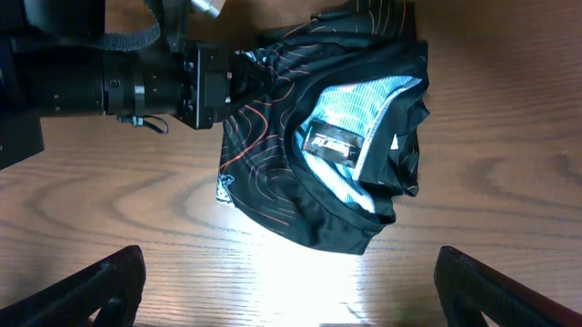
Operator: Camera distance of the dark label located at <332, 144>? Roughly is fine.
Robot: around 285mm
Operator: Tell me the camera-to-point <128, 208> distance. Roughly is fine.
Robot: around 368mm
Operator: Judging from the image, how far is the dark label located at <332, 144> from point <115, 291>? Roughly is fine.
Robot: around 230mm
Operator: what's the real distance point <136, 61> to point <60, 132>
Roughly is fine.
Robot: around 252mm
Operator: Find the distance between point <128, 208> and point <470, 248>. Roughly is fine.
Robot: around 398mm
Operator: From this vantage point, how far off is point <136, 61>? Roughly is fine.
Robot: around 202mm
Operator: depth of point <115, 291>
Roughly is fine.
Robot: around 80mm
